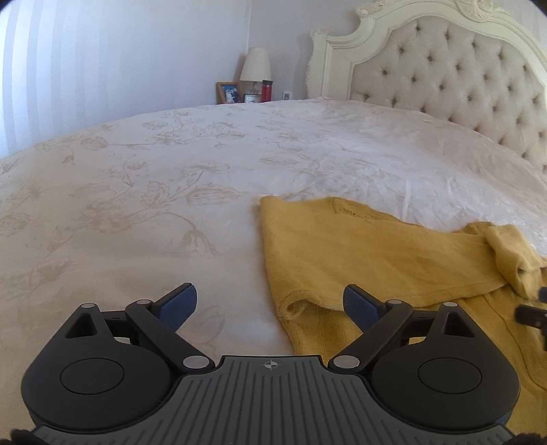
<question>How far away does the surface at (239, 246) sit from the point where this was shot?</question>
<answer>Approximately 0.210 meters.</answer>
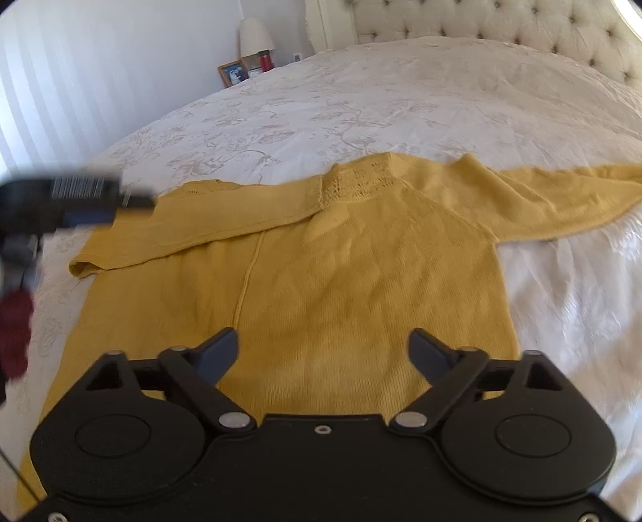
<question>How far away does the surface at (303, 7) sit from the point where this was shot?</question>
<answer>Approximately 1.108 meters.</answer>
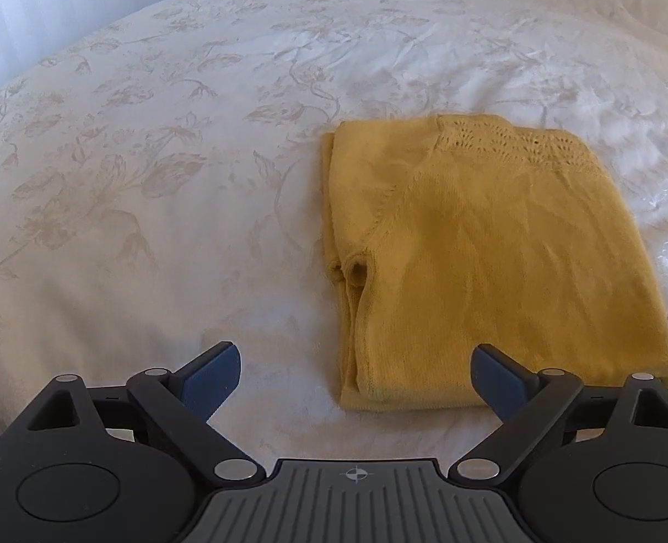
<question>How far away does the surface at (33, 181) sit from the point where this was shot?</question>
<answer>Approximately 0.312 meters.</answer>
